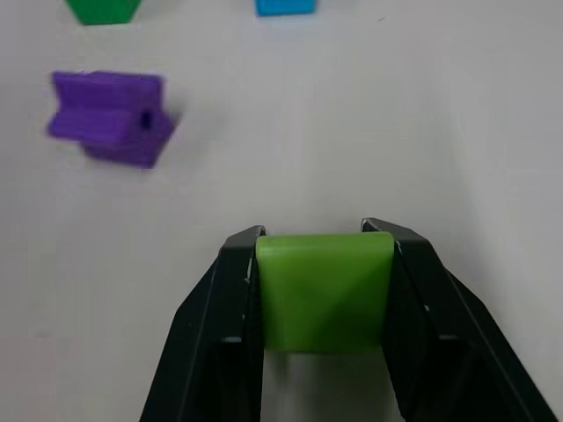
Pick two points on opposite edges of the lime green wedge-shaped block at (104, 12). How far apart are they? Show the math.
Real size ≈ 3.3 cm
Endpoints: (74, 12), (134, 12)
Size in the image = 134 − 74 = 60 px
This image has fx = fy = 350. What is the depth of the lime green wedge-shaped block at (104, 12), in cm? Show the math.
Depth = focal length × real size / size in the image = 350 × 3.3 / 60 = 19.2 cm
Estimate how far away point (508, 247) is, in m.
0.097
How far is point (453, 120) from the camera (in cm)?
12.5
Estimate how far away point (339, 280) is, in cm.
7.4
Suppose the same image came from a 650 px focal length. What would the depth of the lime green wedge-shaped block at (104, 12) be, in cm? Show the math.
Depth = focal length × real size / size in the image = 650 × 3.3 / 60 = 35.8 cm
